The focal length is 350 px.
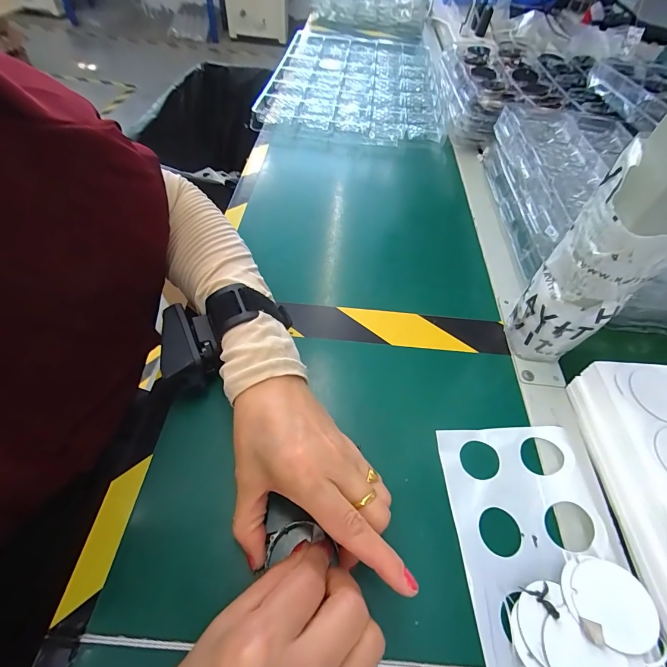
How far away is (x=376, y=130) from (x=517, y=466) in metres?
0.506

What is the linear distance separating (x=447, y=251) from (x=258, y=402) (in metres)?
0.454

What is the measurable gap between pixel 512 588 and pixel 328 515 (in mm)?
130

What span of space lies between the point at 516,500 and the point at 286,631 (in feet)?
0.574

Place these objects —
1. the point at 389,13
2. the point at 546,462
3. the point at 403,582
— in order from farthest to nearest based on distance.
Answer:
1. the point at 389,13
2. the point at 546,462
3. the point at 403,582

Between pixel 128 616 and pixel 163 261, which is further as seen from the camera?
pixel 163 261

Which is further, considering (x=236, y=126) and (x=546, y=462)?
(x=236, y=126)

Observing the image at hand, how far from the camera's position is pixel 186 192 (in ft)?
0.986

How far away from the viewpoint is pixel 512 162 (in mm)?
412

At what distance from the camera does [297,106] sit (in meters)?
0.571

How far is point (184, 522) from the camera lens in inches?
9.03

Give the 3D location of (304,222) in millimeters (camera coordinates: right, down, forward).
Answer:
(-58, -220, 686)

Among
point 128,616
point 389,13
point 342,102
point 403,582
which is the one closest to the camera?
point 403,582

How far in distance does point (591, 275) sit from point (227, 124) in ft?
4.105

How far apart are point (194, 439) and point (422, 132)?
0.550m

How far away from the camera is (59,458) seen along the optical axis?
9.93 inches

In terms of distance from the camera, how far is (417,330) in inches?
12.76

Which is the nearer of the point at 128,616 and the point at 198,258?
the point at 128,616

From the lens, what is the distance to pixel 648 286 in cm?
31.3

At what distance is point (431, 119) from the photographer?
578mm

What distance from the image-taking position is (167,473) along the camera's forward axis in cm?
24.2

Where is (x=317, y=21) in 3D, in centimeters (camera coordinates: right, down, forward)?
(-4.3, -81.3, 90.8)

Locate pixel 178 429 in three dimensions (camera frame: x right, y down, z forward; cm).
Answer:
(-11.2, 6.9, 25.2)
